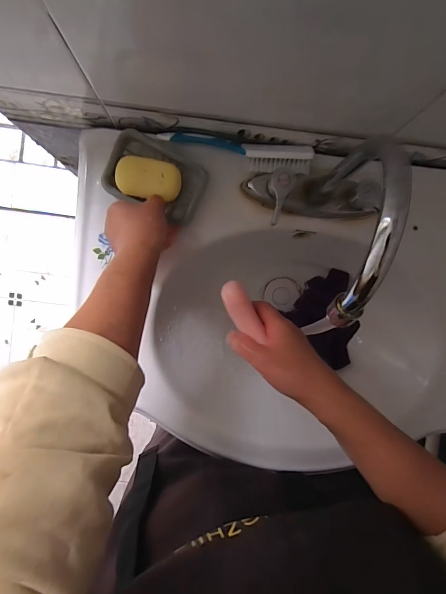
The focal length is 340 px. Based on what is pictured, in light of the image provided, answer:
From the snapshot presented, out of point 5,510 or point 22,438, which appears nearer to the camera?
point 5,510

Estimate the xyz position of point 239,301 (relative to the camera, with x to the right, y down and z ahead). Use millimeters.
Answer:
(16, 4, 340)

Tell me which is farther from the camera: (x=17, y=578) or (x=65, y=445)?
(x=65, y=445)

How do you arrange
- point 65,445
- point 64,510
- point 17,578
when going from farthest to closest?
point 65,445
point 64,510
point 17,578

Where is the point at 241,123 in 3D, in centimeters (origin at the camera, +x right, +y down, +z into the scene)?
(2.2, -20.5, 40.7)

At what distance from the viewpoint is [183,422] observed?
0.45 m

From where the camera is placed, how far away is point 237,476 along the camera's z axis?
1.314ft

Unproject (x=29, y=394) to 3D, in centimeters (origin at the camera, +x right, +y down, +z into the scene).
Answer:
(-12.0, 6.0, 21.3)

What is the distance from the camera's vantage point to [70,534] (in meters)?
0.19

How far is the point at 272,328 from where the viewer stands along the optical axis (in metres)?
0.34

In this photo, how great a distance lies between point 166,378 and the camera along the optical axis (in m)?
0.46

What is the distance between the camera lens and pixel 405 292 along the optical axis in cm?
48.1

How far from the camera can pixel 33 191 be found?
1.16 m

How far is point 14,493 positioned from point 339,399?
242 mm

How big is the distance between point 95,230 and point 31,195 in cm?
90.5

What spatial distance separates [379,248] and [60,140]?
1.575ft

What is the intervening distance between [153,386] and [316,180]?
0.33 m

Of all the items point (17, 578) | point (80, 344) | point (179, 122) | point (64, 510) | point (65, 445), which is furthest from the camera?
point (179, 122)

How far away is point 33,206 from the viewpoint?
1.16 metres

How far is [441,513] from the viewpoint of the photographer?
25.0cm

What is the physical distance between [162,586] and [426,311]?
1.419ft

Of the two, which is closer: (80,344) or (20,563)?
(20,563)
